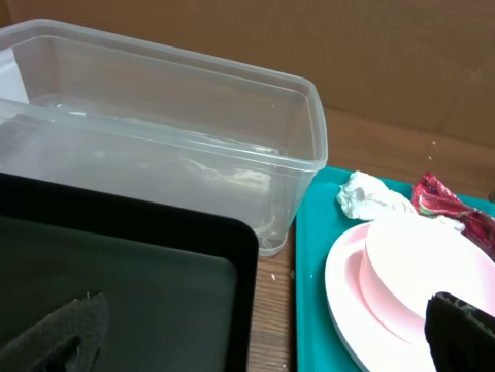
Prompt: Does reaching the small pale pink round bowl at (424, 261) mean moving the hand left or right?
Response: right

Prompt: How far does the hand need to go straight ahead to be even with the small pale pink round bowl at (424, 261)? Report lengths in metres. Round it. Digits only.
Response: 0.18

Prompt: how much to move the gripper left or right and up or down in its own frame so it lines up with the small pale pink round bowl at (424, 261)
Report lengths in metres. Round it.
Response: right: 0.15, then down: 0.13

